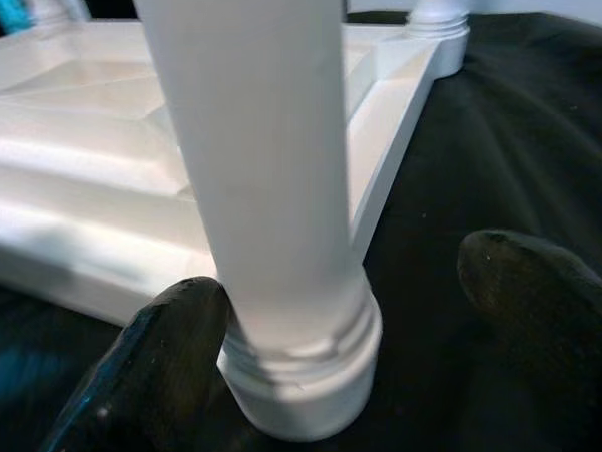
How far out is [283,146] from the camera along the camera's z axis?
72mm

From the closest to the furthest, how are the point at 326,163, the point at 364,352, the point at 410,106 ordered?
the point at 326,163 < the point at 364,352 < the point at 410,106

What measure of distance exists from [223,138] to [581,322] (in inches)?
2.61

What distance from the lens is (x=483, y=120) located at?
28.6 centimetres

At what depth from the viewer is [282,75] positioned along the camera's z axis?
66 mm

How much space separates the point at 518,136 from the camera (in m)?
0.262

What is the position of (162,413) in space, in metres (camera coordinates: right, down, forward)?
(-0.022, 0.030, 0.065)

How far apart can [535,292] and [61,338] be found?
165mm

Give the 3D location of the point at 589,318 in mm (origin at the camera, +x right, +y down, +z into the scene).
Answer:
(46, 15, 64)

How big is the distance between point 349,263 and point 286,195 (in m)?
0.030

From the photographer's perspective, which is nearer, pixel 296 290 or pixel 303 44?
pixel 303 44

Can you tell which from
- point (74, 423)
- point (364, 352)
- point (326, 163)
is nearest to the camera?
point (74, 423)

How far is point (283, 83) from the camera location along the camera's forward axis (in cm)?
6.7

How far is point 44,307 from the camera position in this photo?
173 mm

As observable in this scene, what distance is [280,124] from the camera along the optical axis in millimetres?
69

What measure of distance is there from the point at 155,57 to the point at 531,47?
0.440 meters

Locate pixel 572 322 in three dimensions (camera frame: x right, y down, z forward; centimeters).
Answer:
(4.5, 1.6, 6.6)

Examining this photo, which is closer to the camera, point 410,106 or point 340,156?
point 340,156

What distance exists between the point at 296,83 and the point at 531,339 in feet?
0.207

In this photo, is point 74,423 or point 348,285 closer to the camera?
point 74,423

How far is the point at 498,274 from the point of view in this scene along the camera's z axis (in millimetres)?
86

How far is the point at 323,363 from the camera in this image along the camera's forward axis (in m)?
0.102

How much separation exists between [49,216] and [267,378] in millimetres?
131
